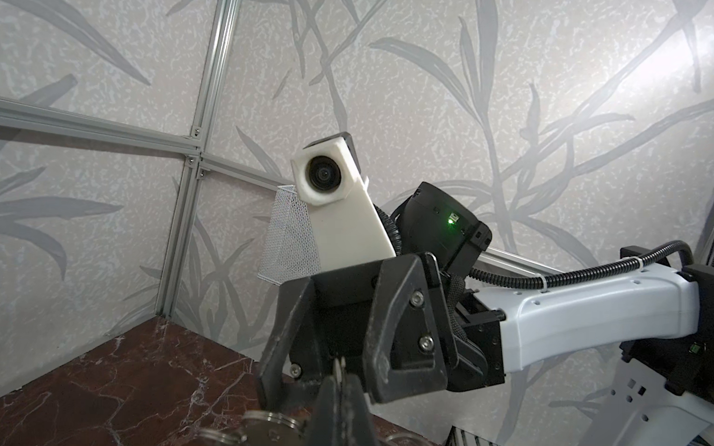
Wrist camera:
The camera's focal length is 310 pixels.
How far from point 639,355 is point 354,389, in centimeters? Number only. 40.1
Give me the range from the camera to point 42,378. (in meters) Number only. 0.477
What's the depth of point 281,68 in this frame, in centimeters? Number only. 68.8
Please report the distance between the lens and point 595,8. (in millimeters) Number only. 588
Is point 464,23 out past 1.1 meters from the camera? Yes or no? No
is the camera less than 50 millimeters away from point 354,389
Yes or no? No
